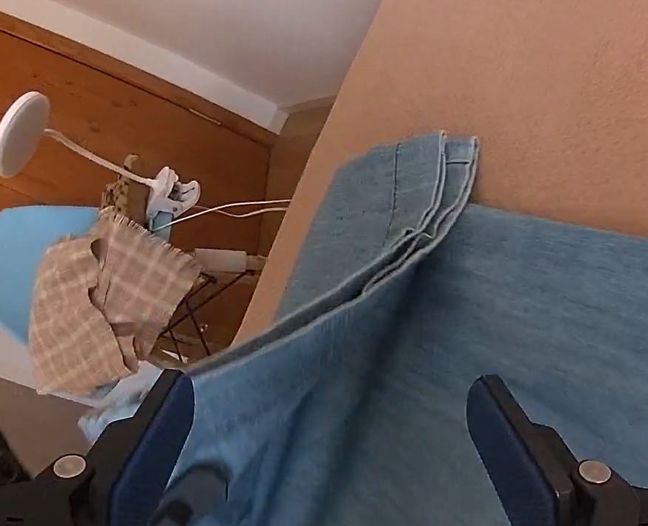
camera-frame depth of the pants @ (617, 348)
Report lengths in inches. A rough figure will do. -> 5
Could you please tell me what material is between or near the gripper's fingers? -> Blue denim fabric
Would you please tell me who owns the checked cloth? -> I can't tell from the photo.
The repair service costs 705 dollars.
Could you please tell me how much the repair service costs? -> 705 dollars
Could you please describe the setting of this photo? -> It appears to be an indoor room with a wooden panel and a plain peach-coloured surface.
